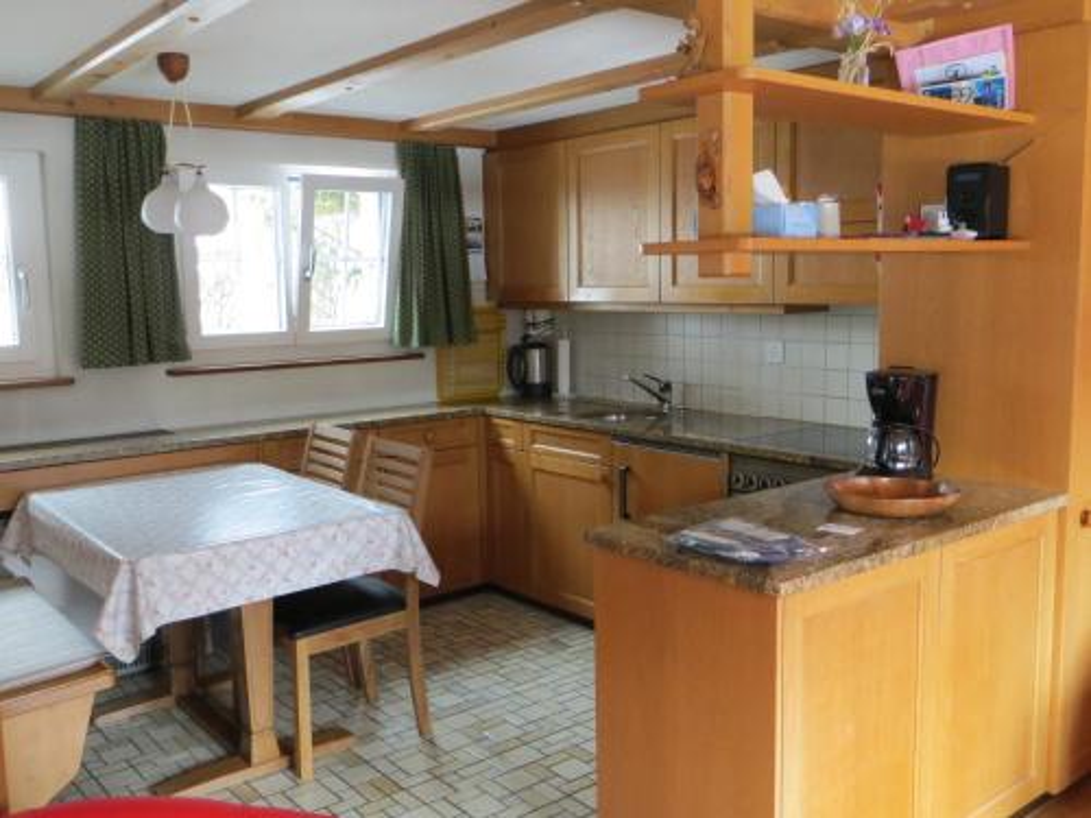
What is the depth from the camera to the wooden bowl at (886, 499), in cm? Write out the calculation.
Edge pixels: (828, 490), (959, 498)
True span across the view ≈ 32.7 cm
Apparent span = √((959 - 828)² + (498 - 490)²) = 131 px
Focal length ≈ 1020 px
Distance from the camera = focal length · true span / apparent span = 1020 · 32.7 / 131 = 254.6 cm
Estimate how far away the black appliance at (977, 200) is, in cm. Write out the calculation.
Edge pixels: (978, 161), (979, 239)
True span across the view ≈ 19.7 cm
Apparent span = √((979 - 978)² + (239 - 161)²) = 78 px
Distance from the camera = focal length · true span / apparent span = 1020 · 19.7 / 78 = 257.6 cm
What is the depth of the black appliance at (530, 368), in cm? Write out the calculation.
Edge pixels: (529, 338), (529, 398)
True span across the view ≈ 30.7 cm
Apparent span = 398 - 338 = 60 px
Distance from the camera = focal length · true span / apparent span = 1020 · 30.7 / 60 = 521.9 cm
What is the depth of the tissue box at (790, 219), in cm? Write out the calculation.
Edge pixels: (753, 219), (818, 219)
True span across the view ≈ 13.9 cm
Apparent span = 818 - 753 = 65 px
Distance from the camera = focal length · true span / apparent span = 1020 · 13.9 / 65 = 218.1 cm
